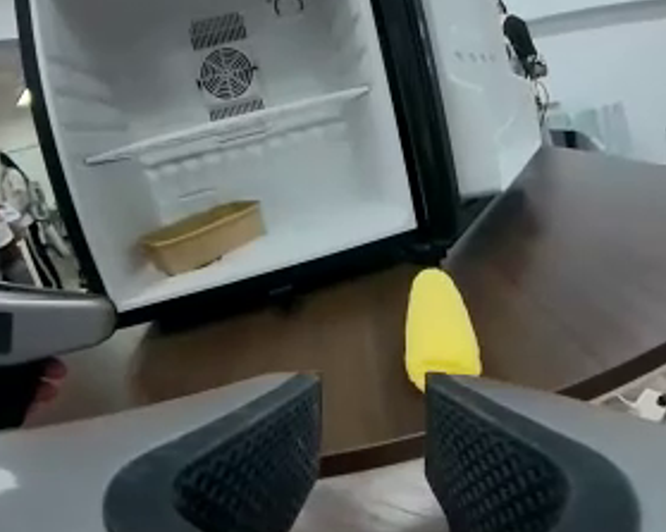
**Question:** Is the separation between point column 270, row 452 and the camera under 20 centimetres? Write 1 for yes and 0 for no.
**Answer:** 1

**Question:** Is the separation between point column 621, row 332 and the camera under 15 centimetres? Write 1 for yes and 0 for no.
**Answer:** 0

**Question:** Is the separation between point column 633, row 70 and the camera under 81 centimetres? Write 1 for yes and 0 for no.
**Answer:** 0

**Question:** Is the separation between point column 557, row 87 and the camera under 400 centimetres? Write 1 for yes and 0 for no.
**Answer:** 1

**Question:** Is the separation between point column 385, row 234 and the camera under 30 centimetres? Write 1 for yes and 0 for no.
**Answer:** 0

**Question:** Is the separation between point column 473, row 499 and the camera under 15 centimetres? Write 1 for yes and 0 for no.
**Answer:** 1

